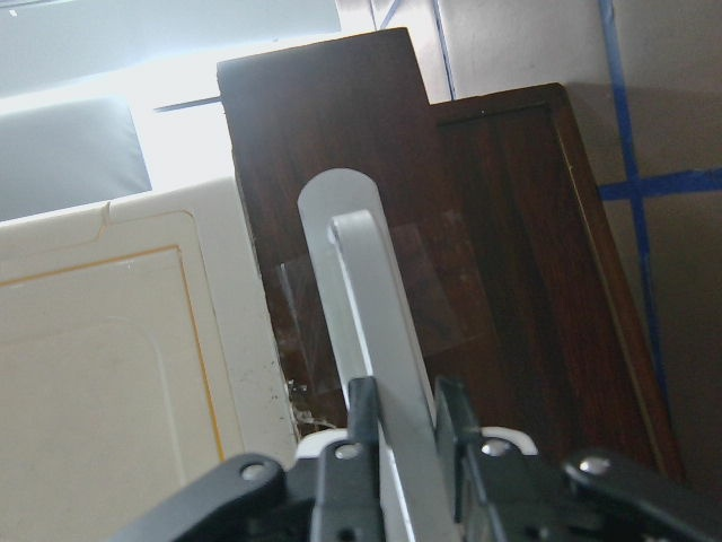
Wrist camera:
The camera is separated from point (x=582, y=195) by 313 mm.
Of point (x=492, y=18) and point (x=434, y=237), the one farther from the camera is point (x=492, y=18).
From point (x=296, y=279) to point (x=417, y=244) it is 47 mm.
The Euclidean distance from point (x=257, y=243) to point (x=582, y=195) measures 209 mm.
The depth of point (x=417, y=244) is 198 mm.
From where the picture was taken, point (x=167, y=221) is about 295 mm away.
From the viewpoint of this photo, point (x=257, y=243) is 192 mm away.
The distance from the camera to point (x=296, y=279) is 188 mm.
